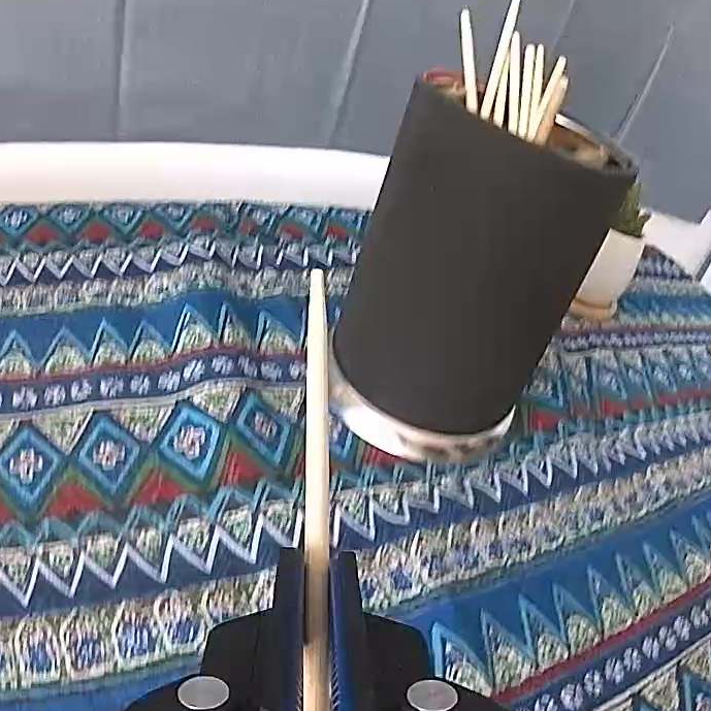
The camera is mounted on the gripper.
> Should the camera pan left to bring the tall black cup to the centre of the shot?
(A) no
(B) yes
A
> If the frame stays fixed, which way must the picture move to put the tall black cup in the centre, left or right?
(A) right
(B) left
B
